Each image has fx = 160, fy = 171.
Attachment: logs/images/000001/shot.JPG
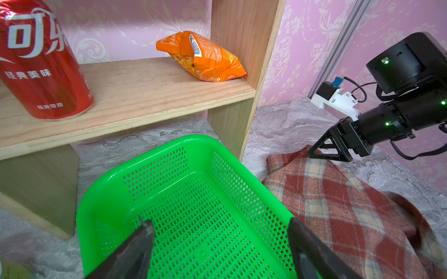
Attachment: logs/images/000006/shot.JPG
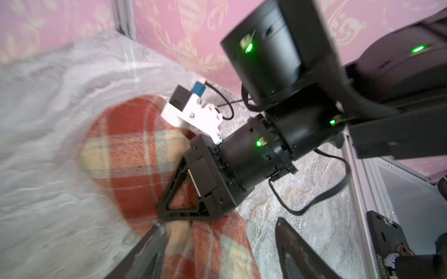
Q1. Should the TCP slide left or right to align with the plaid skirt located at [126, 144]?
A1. left

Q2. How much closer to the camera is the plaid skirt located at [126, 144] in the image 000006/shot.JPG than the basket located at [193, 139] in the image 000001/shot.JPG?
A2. 197 millimetres

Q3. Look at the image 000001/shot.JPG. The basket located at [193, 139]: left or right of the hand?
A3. left

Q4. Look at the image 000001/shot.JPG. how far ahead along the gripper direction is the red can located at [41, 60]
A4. 103 millimetres

